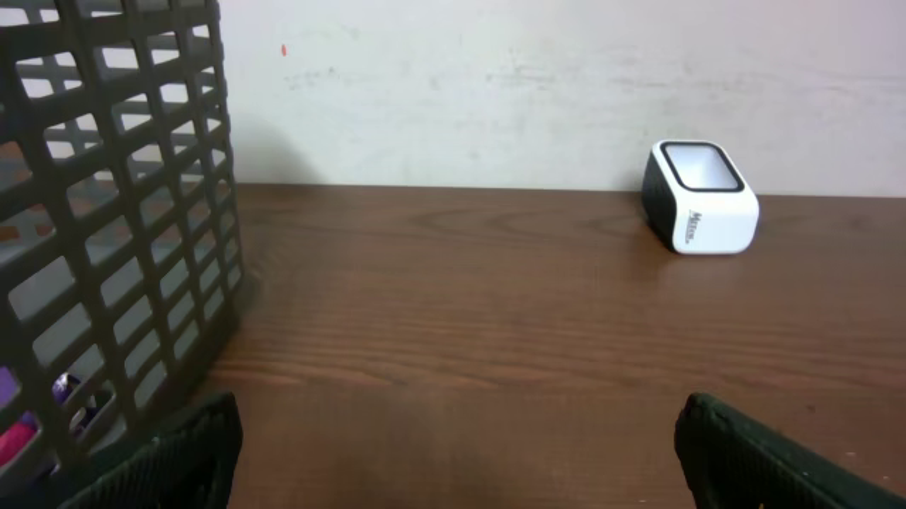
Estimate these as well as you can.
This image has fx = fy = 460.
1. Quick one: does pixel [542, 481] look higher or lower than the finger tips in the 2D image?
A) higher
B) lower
B
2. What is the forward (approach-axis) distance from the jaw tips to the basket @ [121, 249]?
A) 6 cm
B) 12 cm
B
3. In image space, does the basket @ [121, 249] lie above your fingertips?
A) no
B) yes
B
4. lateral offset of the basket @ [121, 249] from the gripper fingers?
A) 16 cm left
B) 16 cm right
A
